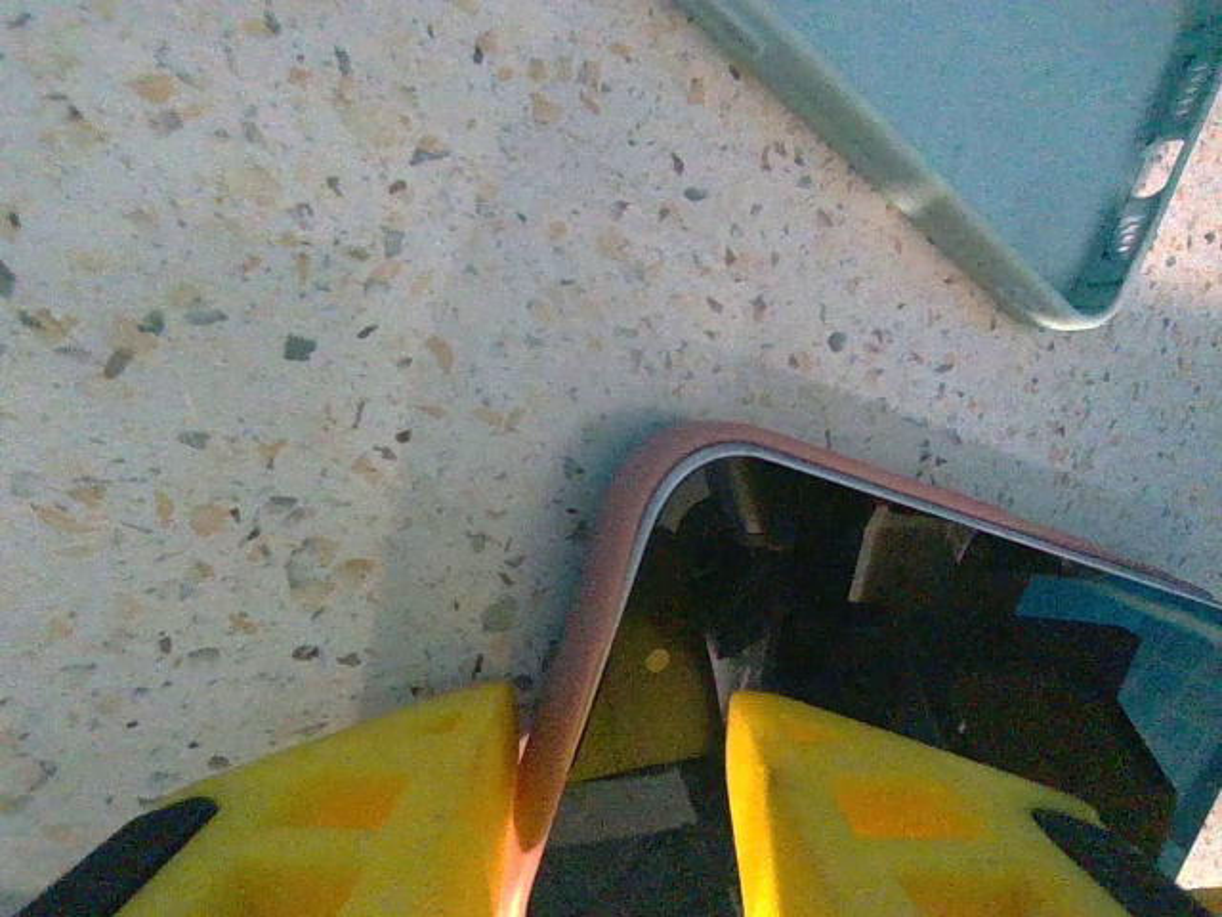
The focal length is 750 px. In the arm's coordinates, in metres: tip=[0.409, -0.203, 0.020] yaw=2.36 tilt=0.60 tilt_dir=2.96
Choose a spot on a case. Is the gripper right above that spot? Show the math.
Case: at (993, 134)
Spot straight below the gripper: (621, 730)
Offset right in the picture ~ 0.070 m
Offset up in the picture ~ 0.080 m
Picture right, in the arm's axes = (cos(yaw), sin(yaw)) = (cos(2.36), sin(2.36)) = (-0.710, 0.704)
Picture up, in the arm's axes = (-sin(yaw), cos(yaw)) = (-0.704, -0.710)
Move = offset right * picture right + offset up * picture up = 0.070 * (-0.710, 0.704) + 0.080 * (-0.704, -0.710) = (-0.106, -0.008) m
Goal = tip + move = (0.409, -0.203) + (-0.106, -0.008) = (0.303, -0.211) m
Distance to move = sqrt((-0.106)**2 + (-0.008)**2) = 0.106 m
Lined up (within 0.02 m)? 0.106 >= 0.02, so no
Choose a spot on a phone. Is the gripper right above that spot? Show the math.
Phone: at (917, 652)
Spot straight below the gripper: (621, 730)
Offset right in the picture ~ 0.050 m
Offset up in the picture ~ 0.001 m
Picture right, in the arm's axes = (cos(yaw), sin(yaw)) = (cos(2.36), sin(2.36)) = (-0.710, 0.704)
Picture up, in the arm's axes = (-sin(yaw), cos(yaw)) = (-0.704, -0.710)
Move = offset right * picture right + offset up * picture up = 0.050 * (-0.710, 0.704) + 0.001 * (-0.704, -0.710) = (-0.036, 0.034) m
Goal = tip + move = (0.409, -0.203) + (-0.036, 0.034) = (0.373, -0.169) m
Distance to move = sqrt((-0.036)**2 + 0.034**2) = 0.050 m
Lined up (within 0.02 m)? 0.050 >= 0.02, so no
